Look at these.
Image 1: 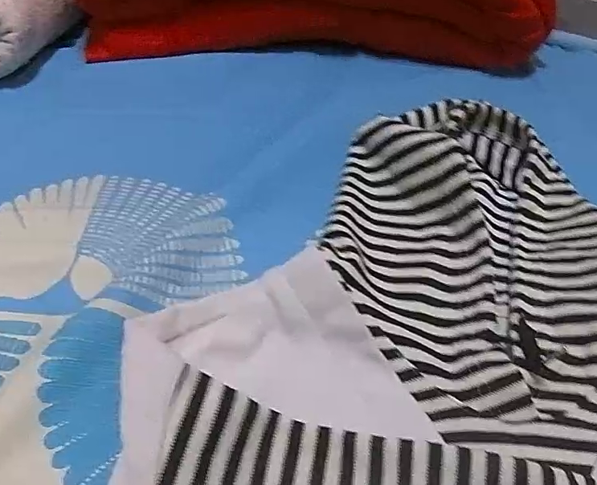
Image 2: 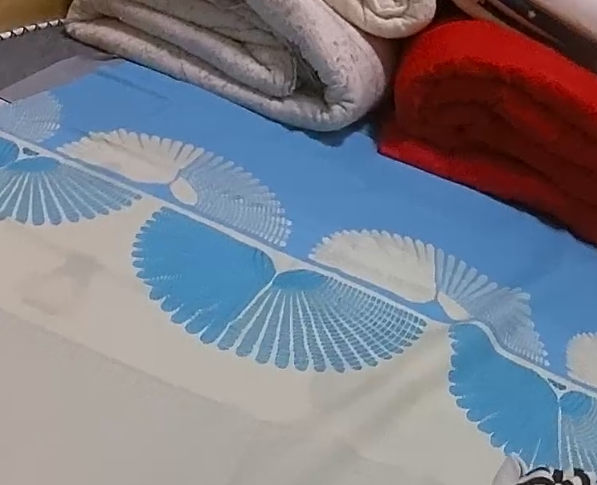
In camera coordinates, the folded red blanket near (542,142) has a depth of 841 mm.
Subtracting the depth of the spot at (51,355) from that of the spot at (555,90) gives 417 mm.
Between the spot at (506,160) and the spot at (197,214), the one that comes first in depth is the spot at (197,214).
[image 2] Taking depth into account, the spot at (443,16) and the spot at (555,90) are 245 mm apart.
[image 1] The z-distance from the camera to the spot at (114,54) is 681 mm.
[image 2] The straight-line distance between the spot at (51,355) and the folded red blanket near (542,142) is 739 mm.
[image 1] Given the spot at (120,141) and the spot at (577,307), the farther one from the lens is the spot at (120,141).
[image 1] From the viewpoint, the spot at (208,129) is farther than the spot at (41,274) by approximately 150 mm.
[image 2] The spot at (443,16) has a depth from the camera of 934 mm.
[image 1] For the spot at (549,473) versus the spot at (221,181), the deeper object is the spot at (221,181).
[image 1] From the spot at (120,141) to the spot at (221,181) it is 125 mm.
